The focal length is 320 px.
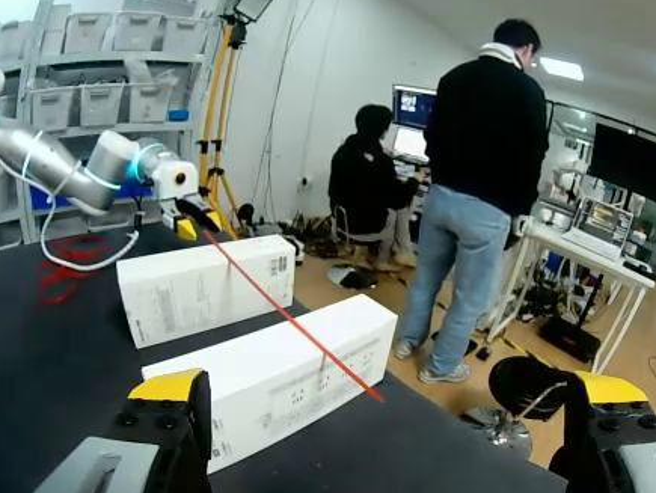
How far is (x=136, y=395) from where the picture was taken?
0.245ft

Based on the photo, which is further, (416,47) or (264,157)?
(416,47)

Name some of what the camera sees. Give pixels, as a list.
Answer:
- thin red tape (291, 318)

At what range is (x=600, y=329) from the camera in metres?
1.874

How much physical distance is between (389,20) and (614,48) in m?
2.510

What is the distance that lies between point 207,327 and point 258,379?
0.780ft

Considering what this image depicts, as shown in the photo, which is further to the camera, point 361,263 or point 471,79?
point 361,263

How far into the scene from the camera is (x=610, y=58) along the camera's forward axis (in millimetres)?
1939

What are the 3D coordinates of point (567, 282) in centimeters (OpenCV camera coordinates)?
(206.4, 33.8, 218.6)

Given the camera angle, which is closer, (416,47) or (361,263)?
(361,263)

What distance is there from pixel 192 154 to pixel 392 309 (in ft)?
6.049

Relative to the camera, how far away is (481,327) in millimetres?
1823

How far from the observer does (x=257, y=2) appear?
146.8cm

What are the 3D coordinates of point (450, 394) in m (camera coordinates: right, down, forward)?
(0.558, 0.721, 1.330)

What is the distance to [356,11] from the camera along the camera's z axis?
2589 mm

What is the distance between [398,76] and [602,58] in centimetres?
250.5

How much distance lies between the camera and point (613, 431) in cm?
4.1

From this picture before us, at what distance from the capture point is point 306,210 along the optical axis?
3280 mm
